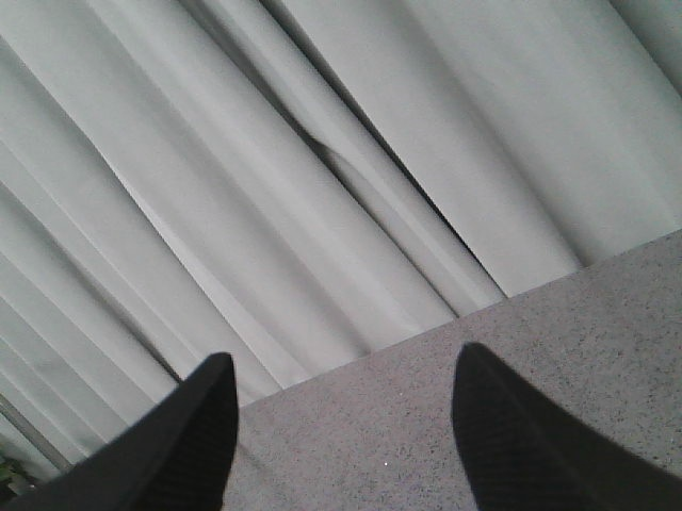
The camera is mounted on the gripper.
Estimate how far from the lens the spot at pixel <370, 221> is.
68.4 cm
Quick one: how much further out is the spot at pixel <283, 116> than the spot at pixel <53, 481>?
61.1 cm
Estimate how far from the lens the spot at pixel <337, 334> is.
79.6 cm
Out of the spot at pixel <273, 21> and the spot at pixel <31, 430>, which is closer in?
the spot at pixel <273, 21>
does the spot at pixel <326, 42> exceed 31 cm in distance from the camera
True or false?
true
